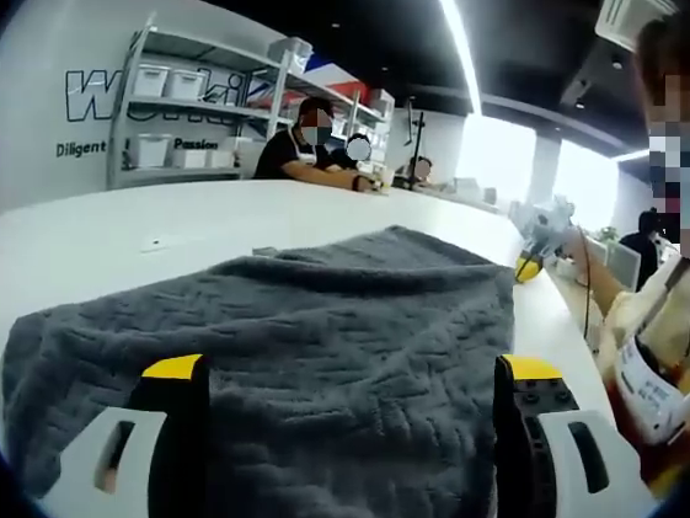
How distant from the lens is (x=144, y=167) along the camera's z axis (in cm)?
148.0

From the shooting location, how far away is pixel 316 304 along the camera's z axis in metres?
0.23

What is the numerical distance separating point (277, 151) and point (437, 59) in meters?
3.39

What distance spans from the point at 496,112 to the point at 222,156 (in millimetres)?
5304

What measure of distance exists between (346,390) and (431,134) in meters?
6.16

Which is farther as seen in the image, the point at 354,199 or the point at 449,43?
the point at 449,43

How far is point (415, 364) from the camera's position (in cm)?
17.4

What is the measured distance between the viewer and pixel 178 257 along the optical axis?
0.930 ft

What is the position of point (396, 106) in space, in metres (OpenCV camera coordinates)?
(1.161, -3.431, 5.083)

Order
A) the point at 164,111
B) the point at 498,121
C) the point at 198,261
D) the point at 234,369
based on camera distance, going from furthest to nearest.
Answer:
the point at 498,121, the point at 164,111, the point at 198,261, the point at 234,369

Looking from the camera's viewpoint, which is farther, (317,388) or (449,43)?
(449,43)

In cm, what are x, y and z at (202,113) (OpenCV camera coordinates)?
(-148.6, -146.9, 208.4)

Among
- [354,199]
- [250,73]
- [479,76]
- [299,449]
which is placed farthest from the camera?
[479,76]

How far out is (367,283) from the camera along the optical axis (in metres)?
0.26

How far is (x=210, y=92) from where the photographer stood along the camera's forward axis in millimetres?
2098

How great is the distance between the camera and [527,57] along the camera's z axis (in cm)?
198.4

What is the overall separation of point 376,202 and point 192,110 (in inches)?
87.81

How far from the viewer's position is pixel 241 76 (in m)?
2.28

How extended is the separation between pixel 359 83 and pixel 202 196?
4929 millimetres

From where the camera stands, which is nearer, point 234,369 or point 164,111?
point 234,369

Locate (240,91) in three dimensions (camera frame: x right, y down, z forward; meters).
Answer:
(-1.214, -1.892, 2.358)

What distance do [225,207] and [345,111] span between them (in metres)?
4.03

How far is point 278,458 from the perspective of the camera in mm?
98
